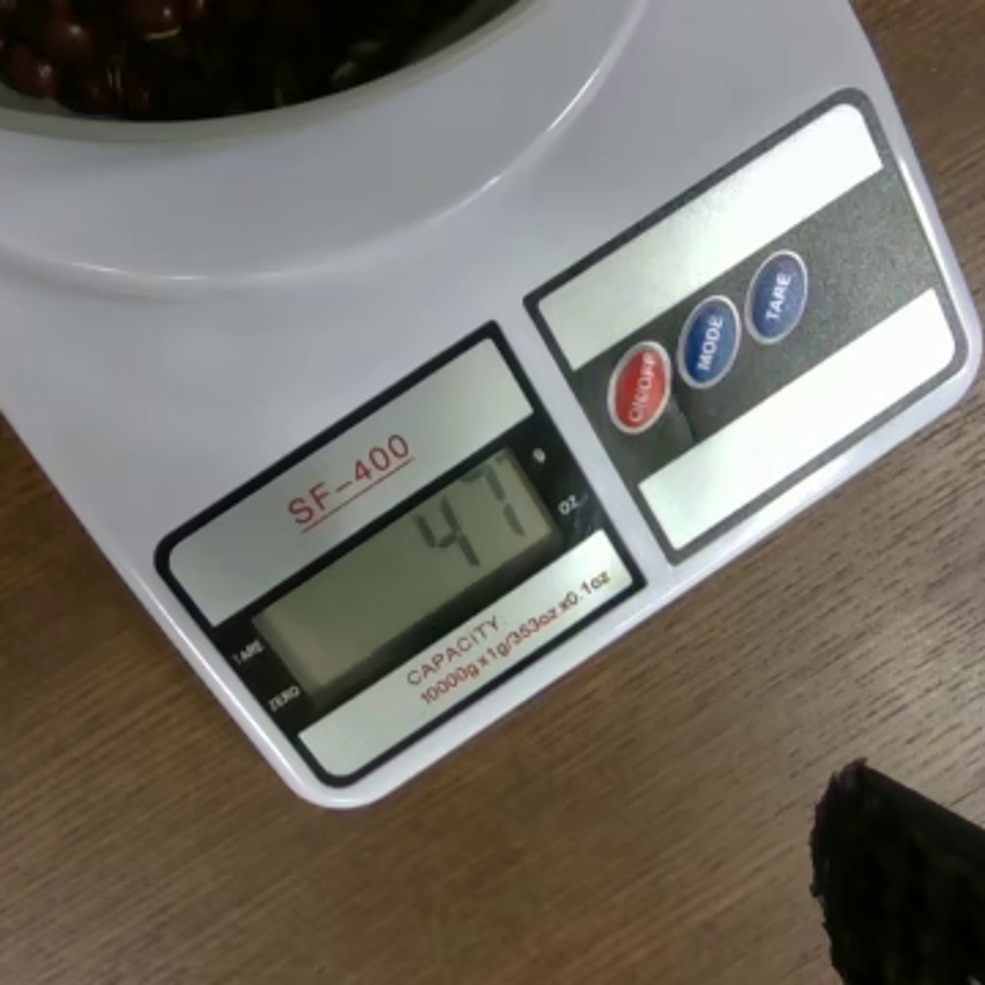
The display at pixel (x=471, y=532) sits 15 cm from the camera.
At full length, the display at pixel (x=471, y=532) measures close to 5 cm.
